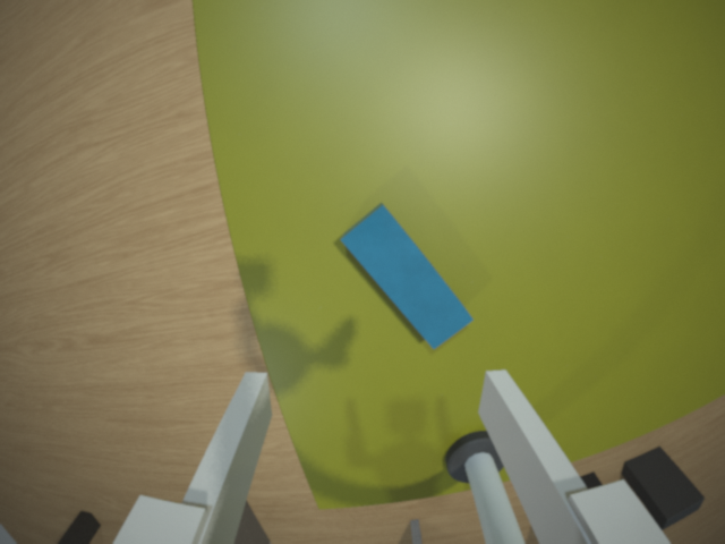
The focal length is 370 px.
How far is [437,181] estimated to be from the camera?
380 millimetres

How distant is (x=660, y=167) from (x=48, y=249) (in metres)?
1.878

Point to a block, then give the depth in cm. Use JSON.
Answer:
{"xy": [406, 275], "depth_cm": 36.6}

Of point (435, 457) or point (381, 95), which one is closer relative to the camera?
point (381, 95)

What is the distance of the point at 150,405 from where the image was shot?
4.351ft

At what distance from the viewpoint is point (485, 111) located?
359 mm

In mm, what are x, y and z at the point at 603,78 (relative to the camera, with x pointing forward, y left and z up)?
(340, -290, 232)

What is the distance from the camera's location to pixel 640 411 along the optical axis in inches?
18.07

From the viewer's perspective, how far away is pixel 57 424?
1.407 metres

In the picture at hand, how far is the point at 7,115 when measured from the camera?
1.005 meters

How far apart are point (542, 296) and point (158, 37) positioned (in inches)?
53.28

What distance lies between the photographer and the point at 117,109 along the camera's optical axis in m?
1.026

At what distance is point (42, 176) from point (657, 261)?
1.873 meters

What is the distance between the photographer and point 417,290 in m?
0.369

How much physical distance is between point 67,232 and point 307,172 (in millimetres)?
1345

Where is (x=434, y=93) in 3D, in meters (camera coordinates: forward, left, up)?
(0.356, -0.076, 0.187)

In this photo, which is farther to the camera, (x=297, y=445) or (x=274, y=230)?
(x=297, y=445)

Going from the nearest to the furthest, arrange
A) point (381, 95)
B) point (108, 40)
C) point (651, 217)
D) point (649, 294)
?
1. point (381, 95)
2. point (651, 217)
3. point (649, 294)
4. point (108, 40)
